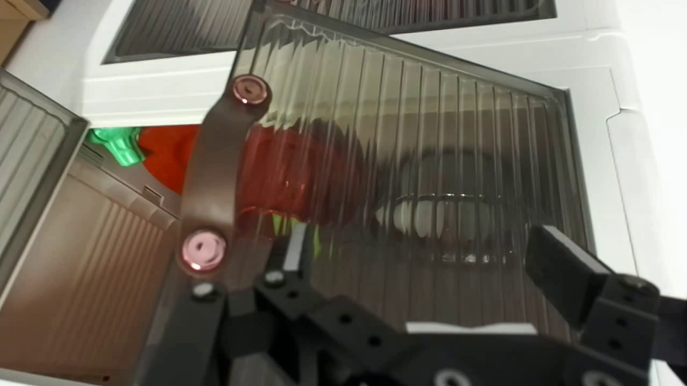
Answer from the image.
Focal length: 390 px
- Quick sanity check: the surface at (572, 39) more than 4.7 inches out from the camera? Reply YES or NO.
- YES
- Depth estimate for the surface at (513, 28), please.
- About 0.28 meters
